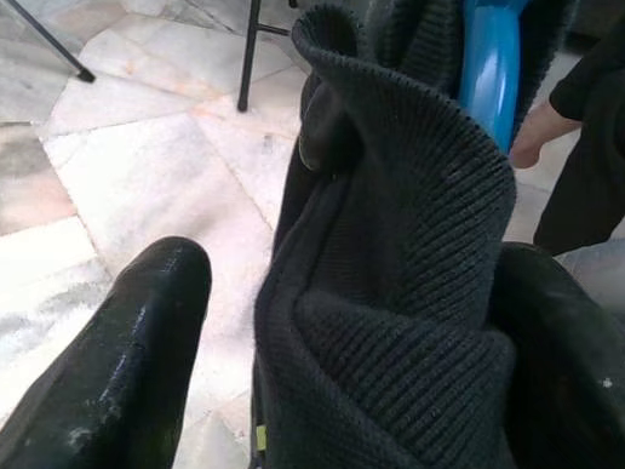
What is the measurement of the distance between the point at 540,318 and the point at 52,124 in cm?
117.3

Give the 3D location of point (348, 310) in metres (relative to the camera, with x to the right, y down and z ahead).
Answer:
(0.005, 0.011, 0.066)

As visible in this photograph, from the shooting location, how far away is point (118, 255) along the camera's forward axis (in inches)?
35.63

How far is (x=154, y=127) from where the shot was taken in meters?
1.071

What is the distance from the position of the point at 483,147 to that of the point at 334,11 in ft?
0.144

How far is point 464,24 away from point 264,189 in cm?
96.2

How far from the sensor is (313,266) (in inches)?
3.45

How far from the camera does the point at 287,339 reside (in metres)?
0.070

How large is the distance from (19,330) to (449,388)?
0.924 meters

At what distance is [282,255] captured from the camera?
0.101m

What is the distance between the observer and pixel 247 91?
111.6 cm

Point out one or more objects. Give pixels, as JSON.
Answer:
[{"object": "blue hanger", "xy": [493, 58]}]

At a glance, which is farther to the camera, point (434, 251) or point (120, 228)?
point (120, 228)

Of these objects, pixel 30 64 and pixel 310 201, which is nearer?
pixel 310 201

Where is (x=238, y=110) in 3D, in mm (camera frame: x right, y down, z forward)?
(-172, -283, 1123)

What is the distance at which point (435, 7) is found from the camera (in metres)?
0.071

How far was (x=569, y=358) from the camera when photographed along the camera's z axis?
0.065 meters

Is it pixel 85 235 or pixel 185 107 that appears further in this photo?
pixel 185 107
